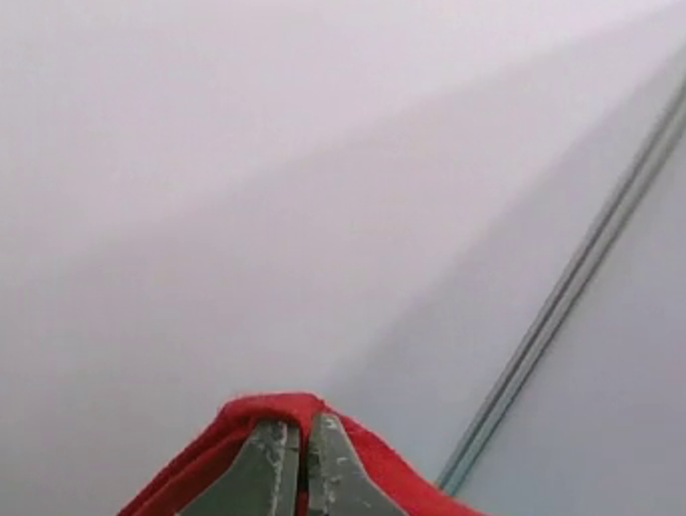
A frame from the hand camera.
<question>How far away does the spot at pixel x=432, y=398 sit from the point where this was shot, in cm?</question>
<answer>110.0cm</answer>
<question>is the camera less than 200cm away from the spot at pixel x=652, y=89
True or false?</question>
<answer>true</answer>
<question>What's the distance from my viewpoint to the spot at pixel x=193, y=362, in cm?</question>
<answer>85.1cm</answer>
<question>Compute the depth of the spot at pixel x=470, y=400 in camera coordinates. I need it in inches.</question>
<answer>45.3in</answer>
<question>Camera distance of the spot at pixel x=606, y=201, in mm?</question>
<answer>1067mm</answer>
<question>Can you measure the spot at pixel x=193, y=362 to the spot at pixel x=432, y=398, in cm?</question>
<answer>39.2cm</answer>
